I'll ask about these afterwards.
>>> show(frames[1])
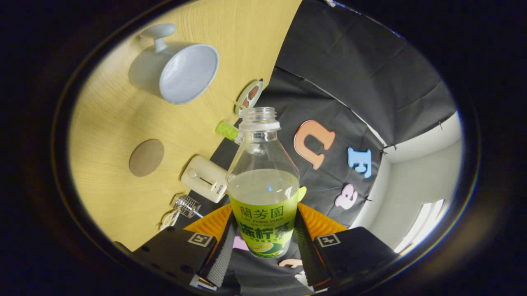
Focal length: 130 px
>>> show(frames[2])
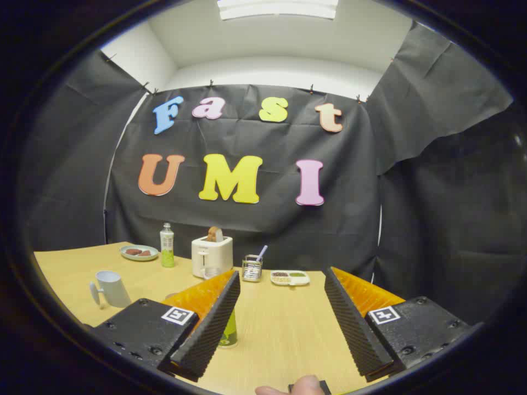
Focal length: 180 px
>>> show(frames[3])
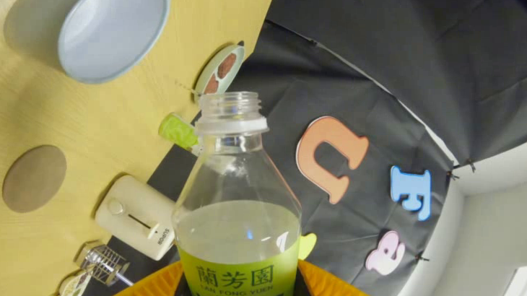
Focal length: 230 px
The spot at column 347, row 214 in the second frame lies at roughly 91.1 cm from the camera.
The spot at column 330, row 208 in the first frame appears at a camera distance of 84.2 cm.
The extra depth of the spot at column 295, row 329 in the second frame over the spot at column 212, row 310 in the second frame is 21.6 cm.
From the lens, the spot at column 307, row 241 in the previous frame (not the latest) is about 89.5 cm away.
